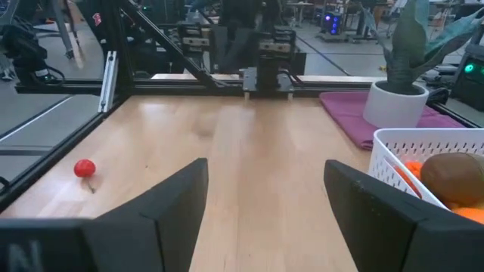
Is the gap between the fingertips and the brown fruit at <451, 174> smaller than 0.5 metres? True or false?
true
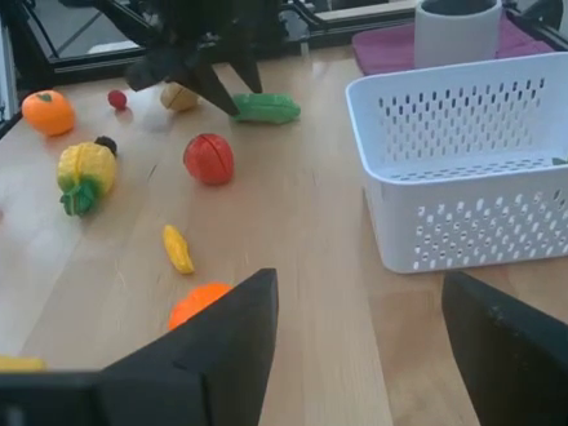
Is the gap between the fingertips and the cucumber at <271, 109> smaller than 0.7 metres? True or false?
true
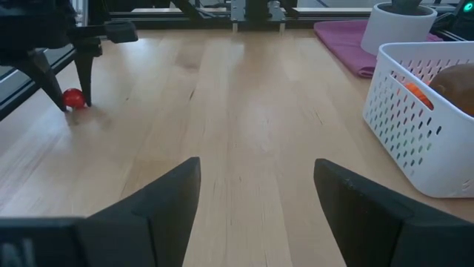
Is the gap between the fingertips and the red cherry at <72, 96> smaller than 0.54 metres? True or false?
true
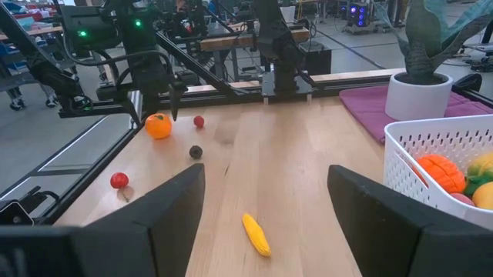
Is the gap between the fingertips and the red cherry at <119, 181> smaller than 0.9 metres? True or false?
true
